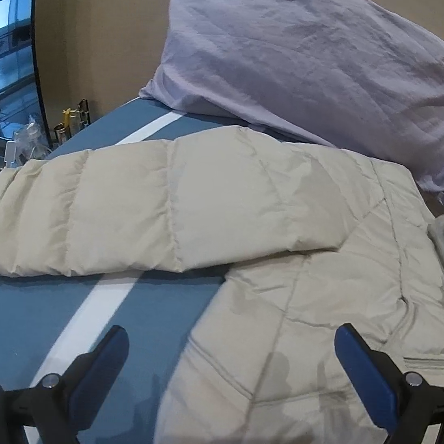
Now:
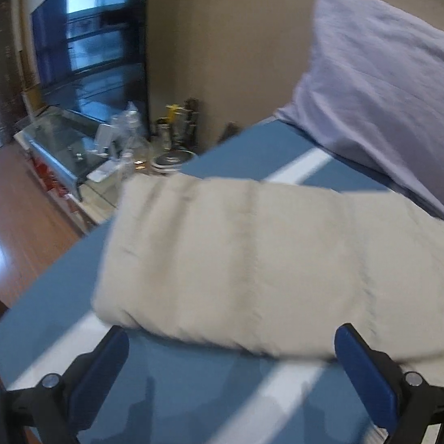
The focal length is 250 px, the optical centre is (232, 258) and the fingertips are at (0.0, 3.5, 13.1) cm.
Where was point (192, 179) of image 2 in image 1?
[42, 161]
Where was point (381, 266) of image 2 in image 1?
[191, 185]
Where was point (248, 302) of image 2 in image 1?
[62, 237]
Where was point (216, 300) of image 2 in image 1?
[39, 240]
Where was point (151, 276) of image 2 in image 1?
[2, 235]
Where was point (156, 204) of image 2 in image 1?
[11, 184]
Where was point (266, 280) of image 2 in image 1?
[77, 218]
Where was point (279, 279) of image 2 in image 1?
[88, 215]
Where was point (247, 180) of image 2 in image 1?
[84, 151]
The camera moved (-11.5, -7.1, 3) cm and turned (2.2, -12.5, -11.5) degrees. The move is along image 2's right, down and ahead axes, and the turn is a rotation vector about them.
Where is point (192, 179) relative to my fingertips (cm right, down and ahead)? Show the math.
Same point in image 1: (42, 161)
Lens distortion: too large to triangulate
Depth: about 25.2 cm
Right of the camera: about -4.1 cm
Down from the camera: about -8.4 cm
Offset = (right, down, depth) - fingertips = (-4.1, -8.4, 25.2) - (0.0, 3.5, 13.1) = (-4.1, -11.9, 12.1) cm
Between the fingers? no
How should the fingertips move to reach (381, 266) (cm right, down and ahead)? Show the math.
Same point in image 1: (191, 185)
Lens distortion: too large to triangulate
Depth: about 20.8 cm
Right of the camera: about 14.2 cm
Down from the camera: about 0.7 cm
Offset = (right, down, depth) - fingertips = (14.2, 0.7, 20.8) - (0.0, 3.5, 13.1) = (14.2, -2.8, 7.7) cm
Between the fingers? no
